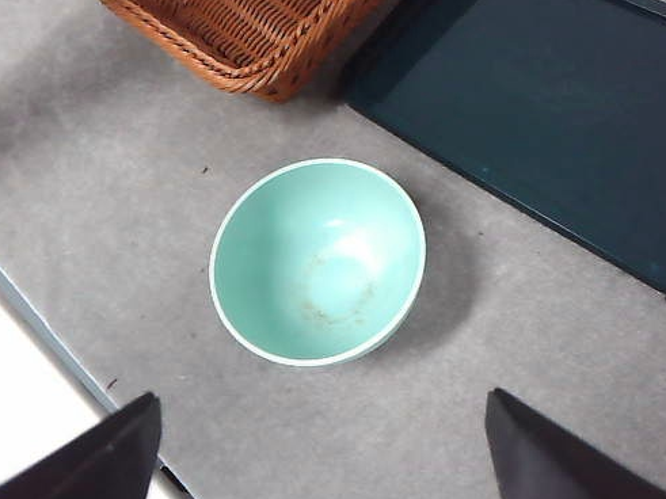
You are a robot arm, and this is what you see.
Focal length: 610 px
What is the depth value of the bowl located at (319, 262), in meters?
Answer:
Around 0.383 m.
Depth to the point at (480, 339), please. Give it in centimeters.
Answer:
34.3 cm, roughly.
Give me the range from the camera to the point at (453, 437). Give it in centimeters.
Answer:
Maybe 32.6 cm.
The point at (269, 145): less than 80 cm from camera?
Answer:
Yes.
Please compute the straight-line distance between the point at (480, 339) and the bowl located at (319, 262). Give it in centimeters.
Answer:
Around 10.8 cm.
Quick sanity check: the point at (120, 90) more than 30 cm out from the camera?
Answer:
Yes.
